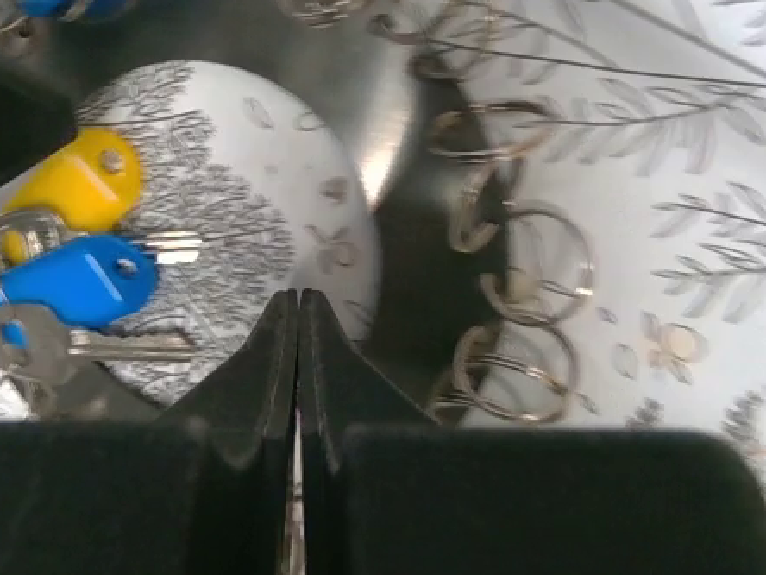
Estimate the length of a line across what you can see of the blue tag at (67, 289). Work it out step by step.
Actual span ≈ 2.0 cm
Endpoints: (51, 252), (85, 327)
Apparent span = sqrt((85 - 51)^2 + (327 - 252)^2) = 82 px
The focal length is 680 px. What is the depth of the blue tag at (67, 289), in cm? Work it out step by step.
Distance from the camera = focal length * actual span / apparent span = 680 * 2.0 / 82 = 16.6 cm
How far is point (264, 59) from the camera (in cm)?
14.3
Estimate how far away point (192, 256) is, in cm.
16.0
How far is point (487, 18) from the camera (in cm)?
12.9
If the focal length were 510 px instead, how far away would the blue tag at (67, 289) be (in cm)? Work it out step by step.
Distance from the camera = focal length * actual span / apparent span = 510 * 2.0 / 82 = 12.4 cm
